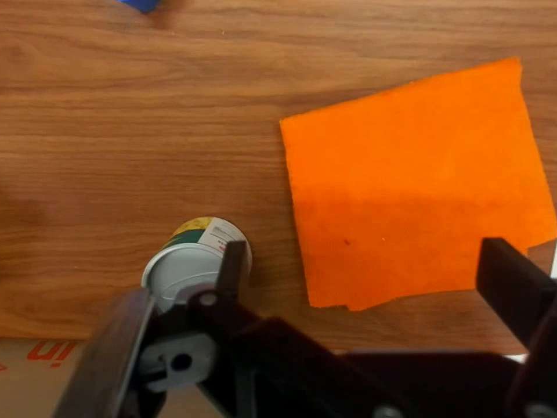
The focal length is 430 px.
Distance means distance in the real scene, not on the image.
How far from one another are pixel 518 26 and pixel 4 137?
361 millimetres

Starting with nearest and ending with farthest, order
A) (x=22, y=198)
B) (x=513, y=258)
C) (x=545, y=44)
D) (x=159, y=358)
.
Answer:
(x=159, y=358) → (x=513, y=258) → (x=545, y=44) → (x=22, y=198)

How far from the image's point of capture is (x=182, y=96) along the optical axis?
0.298m

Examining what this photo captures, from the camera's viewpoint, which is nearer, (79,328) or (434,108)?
(434,108)

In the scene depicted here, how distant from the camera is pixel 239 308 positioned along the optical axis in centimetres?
11.3

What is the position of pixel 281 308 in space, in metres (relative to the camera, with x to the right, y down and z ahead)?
(0.003, 0.079, 0.338)

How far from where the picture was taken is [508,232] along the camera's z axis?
11.75 inches

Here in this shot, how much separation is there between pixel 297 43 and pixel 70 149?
179 mm

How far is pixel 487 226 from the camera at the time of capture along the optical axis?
29.8 cm

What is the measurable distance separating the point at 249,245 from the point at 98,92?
151 mm

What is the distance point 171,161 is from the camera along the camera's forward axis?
1.020 feet

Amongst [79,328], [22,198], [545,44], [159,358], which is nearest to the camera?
[159,358]

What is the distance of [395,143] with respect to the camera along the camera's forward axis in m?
0.288

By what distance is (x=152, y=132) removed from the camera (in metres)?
0.306

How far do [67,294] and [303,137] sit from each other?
8.94 inches

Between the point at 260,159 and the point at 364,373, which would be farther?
the point at 260,159

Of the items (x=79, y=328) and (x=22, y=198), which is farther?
(x=79, y=328)

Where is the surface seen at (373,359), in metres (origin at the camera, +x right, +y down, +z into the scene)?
(0.021, 0.033, 0.094)

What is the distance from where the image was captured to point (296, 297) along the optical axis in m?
0.335

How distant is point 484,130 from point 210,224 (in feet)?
0.650

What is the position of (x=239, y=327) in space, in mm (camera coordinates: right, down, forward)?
(-9, 28, 99)

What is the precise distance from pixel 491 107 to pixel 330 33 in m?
0.117

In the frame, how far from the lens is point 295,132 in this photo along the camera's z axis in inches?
11.46
